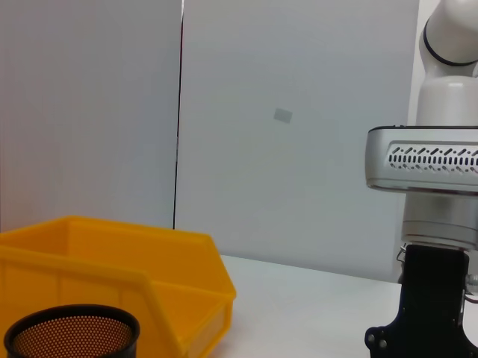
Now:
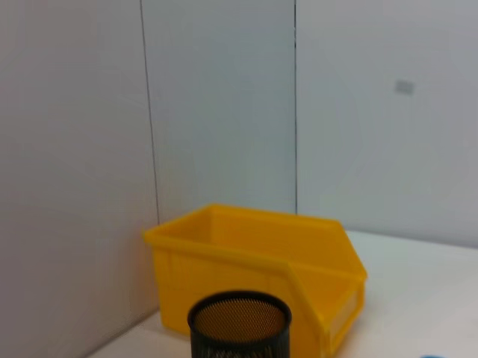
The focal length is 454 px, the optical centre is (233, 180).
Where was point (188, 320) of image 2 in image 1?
[5, 340]
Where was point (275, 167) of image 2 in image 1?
[153, 185]
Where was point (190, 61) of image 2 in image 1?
[56, 52]
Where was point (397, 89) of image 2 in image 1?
[277, 115]
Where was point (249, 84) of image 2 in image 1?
[128, 92]
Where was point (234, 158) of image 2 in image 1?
[104, 169]
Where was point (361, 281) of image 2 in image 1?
[229, 299]
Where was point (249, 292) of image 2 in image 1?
[92, 307]
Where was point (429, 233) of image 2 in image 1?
[302, 259]
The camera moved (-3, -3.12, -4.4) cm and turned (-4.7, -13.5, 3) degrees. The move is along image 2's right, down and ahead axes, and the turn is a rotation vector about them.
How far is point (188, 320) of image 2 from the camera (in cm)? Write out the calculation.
Match in image 1: (5, 340)
Lens distortion: small
Corrected for the turn = (5, 340) rotated by (4.7, 13.5, -3) degrees = (137, 296)
Disparity in x = 137 − 188 = -51 px
Pixels from centre = 137 − 233 = -96 px
Depth = (focal length × move right − pixels from centre × move ahead) ÷ disparity = (454 × (-3) − (-96) × (-4.4)) ÷ (-51) = (-1362 − 422.4) ÷ (-51) = -1784.4 ÷ (-51) = 35.0 cm
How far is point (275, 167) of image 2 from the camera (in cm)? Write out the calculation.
Match in image 1: (153, 185)
Lens distortion: small
Corrected for the turn = (153, 185) rotated by (4.7, 13.5, -3) degrees = (260, 149)
Disparity in y = 149 − 167 = -18 px
Pixels from centre = 149 − 180 = -31 px
Depth = (focal length × move down − pixels from centre × move ahead) ÷ disparity = (454 × (-3.12) − (-31) × (-4.4)) ÷ (-18) = (-1416.48 − 136.4) ÷ (-18) = -1552.88 ÷ (-18) = 86.3 cm
